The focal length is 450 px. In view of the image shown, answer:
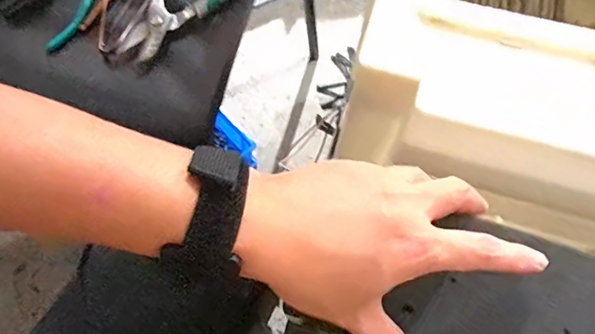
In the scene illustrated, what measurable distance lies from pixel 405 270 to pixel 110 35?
0.437 meters

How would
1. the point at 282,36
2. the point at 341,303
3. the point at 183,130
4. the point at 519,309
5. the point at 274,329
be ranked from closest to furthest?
the point at 341,303, the point at 519,309, the point at 183,130, the point at 274,329, the point at 282,36

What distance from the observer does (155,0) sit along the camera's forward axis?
0.505m

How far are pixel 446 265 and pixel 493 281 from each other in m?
0.057

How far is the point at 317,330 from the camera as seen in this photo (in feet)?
2.684

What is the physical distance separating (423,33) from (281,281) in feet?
0.719

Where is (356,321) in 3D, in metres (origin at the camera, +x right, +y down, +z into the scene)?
(0.029, 0.079, 0.235)

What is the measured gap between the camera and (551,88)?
32.8cm

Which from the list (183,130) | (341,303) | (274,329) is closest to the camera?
(341,303)

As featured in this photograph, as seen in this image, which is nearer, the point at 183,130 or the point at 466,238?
the point at 466,238

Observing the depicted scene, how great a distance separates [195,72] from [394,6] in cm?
23.9

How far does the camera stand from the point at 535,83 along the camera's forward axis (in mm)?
330

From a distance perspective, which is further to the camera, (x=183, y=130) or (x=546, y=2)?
(x=546, y=2)

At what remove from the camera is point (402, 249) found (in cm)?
21.7

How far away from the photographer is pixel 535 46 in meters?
0.336

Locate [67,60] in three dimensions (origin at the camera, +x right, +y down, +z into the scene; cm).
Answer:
(-26.6, -12.2, 50.2)

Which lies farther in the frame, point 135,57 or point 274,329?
point 274,329

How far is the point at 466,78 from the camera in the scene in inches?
13.02

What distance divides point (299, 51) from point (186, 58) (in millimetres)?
580

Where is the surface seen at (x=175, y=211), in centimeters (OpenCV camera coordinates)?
(-5.2, 1.9, 18.7)

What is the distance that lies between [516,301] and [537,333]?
2.0 centimetres

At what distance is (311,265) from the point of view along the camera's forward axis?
0.680 feet

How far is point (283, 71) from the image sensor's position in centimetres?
100.0
